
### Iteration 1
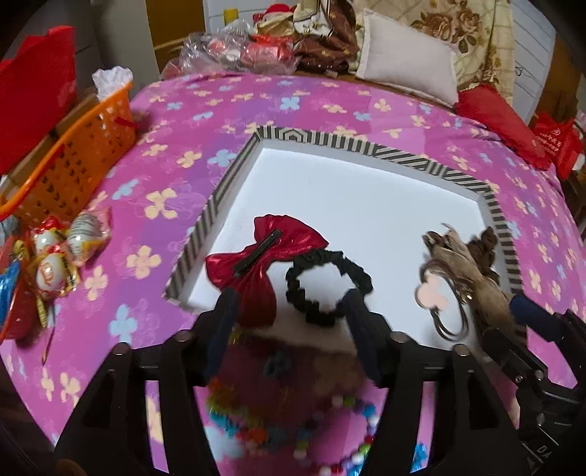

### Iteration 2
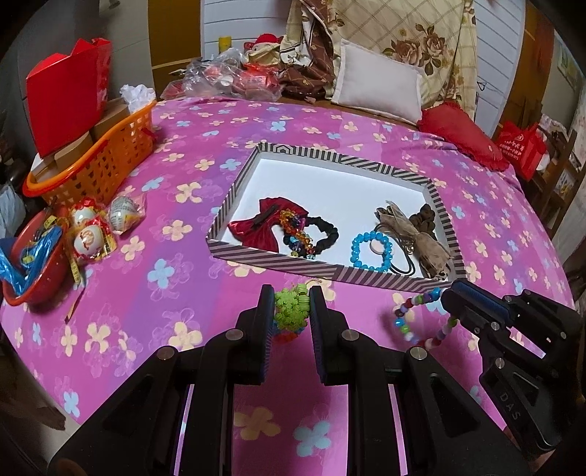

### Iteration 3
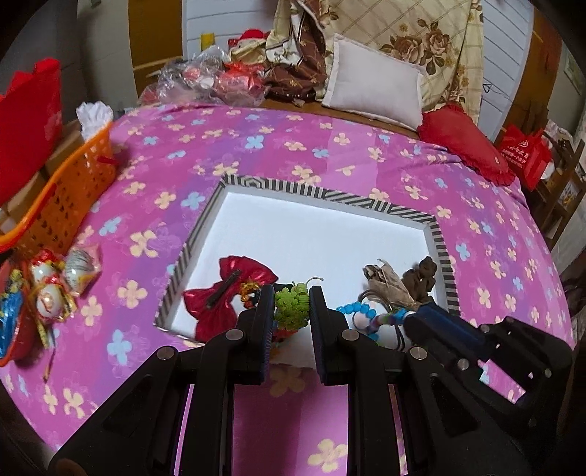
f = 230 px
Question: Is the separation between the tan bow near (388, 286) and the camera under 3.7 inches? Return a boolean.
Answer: False

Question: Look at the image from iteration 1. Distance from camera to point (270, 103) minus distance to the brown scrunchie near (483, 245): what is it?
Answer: Around 7.9 inches.

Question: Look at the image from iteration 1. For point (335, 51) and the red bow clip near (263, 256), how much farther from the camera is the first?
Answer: Around 14.2 inches.

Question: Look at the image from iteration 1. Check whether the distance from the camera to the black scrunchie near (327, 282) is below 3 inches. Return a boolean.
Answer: False

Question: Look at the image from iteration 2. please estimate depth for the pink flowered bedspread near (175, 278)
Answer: Around 9.6 inches.

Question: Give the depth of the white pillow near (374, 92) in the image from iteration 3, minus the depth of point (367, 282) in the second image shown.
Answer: 16.5 inches.

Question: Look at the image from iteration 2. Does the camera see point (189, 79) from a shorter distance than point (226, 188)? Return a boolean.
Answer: False

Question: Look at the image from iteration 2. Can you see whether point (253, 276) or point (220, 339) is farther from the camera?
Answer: Point (253, 276).

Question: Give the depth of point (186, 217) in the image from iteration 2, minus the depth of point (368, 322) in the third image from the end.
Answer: 8.5 inches.

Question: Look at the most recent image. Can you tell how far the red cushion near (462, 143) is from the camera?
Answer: Around 21.9 inches.

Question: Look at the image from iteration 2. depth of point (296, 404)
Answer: Around 6.7 inches.

